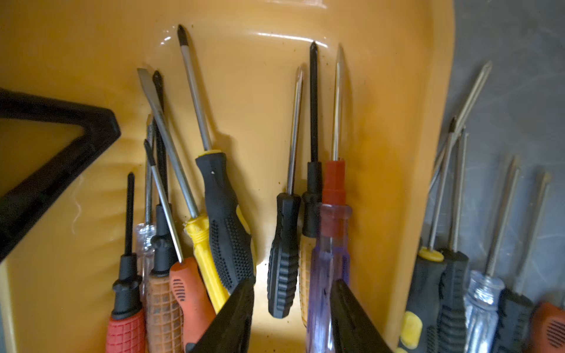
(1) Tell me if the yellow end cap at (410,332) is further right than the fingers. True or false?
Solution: True.
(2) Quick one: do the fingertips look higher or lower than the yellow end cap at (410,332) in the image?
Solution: The fingertips are higher in the image.
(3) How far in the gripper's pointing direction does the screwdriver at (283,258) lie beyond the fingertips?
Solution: About 2.0 cm along the axis.
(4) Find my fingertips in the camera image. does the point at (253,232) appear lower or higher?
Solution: The point at (253,232) is higher in the camera image.
